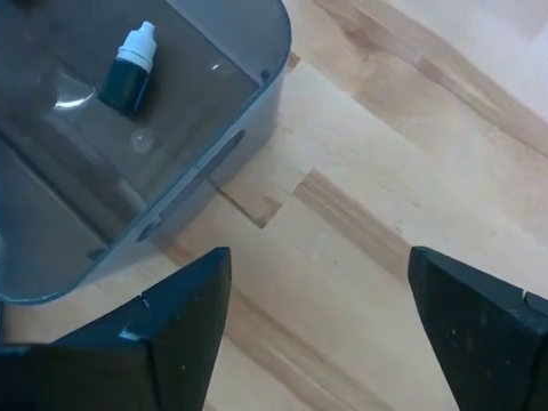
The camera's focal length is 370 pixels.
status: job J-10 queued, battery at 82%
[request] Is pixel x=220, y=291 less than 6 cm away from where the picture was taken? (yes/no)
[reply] no
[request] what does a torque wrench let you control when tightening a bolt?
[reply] The torque applied
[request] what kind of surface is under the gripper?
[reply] Light wood planks
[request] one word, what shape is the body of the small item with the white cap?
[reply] Cylindrical
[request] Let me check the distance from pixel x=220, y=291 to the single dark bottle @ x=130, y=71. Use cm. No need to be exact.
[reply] 15
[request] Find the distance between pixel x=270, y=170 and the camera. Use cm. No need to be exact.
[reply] 20
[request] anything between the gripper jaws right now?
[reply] No, they're empty
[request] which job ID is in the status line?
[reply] The job ID is J-10.
